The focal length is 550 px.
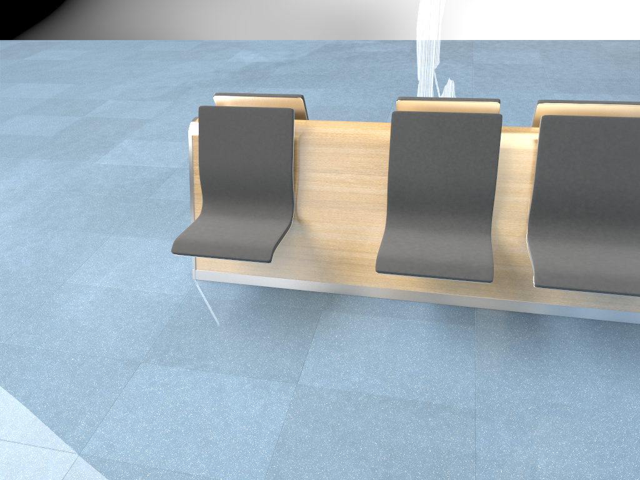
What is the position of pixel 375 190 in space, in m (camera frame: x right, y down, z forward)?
(0.27, -0.24, 2.72)

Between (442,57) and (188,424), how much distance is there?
549 cm

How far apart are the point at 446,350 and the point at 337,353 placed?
1.61ft

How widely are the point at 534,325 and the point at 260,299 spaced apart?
1.35 metres

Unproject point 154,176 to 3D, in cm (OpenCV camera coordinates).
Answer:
(-125, -48, 419)

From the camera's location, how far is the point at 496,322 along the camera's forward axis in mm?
2629

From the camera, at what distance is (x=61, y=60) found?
289 inches

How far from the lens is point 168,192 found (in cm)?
395

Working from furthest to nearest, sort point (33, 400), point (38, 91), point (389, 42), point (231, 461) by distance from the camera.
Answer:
point (389, 42), point (38, 91), point (33, 400), point (231, 461)

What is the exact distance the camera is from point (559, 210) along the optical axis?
8.19 ft

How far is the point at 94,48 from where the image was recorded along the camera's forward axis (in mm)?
7816

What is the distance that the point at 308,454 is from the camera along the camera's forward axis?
81.8 inches

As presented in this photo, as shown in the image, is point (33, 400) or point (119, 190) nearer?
point (33, 400)

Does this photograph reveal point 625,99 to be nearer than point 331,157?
No

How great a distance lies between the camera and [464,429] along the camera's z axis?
2.14 m

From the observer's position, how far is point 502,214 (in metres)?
2.60

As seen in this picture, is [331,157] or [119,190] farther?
[119,190]

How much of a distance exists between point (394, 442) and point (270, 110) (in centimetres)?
160

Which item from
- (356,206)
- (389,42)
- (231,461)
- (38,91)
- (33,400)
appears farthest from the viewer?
(389,42)

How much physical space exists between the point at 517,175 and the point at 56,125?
14.5ft

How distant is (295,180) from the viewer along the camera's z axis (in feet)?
9.18

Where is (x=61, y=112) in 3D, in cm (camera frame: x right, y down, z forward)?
(-259, -128, 556)

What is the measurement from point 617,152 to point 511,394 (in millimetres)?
1127
